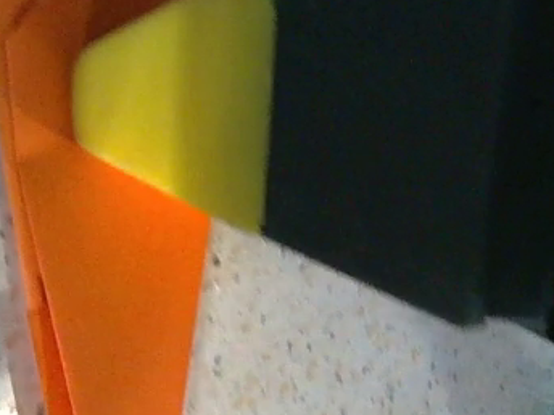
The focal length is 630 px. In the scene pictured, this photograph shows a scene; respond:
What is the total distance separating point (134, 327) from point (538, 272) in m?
0.072

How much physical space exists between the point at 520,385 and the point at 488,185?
252 millimetres

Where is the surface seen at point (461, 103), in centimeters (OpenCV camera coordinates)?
(2.3, -1.3, 8.0)

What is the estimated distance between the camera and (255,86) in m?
0.081

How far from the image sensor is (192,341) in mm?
130

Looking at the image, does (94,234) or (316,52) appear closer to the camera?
(316,52)

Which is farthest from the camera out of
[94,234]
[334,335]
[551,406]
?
[551,406]

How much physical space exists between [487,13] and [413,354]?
5.89 inches

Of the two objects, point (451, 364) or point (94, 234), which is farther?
point (451, 364)

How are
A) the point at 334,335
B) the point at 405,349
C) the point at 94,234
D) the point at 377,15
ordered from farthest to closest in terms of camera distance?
the point at 405,349 > the point at 334,335 > the point at 94,234 > the point at 377,15

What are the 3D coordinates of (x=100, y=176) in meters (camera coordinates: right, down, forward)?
(-0.030, -0.005, 0.109)

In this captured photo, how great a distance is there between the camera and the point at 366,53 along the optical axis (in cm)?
8.0

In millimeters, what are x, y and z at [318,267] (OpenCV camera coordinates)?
(11, 16, 162)

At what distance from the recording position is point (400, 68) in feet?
0.263

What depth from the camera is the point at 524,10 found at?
0.269 ft

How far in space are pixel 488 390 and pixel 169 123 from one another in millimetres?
227

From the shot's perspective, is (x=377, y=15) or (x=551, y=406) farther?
(x=551, y=406)

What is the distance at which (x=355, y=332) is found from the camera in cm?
17.8

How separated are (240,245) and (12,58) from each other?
0.061 metres

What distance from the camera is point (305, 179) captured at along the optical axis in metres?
0.082

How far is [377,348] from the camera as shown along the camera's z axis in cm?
18.9

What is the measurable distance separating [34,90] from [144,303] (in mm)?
43

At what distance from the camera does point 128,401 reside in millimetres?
117
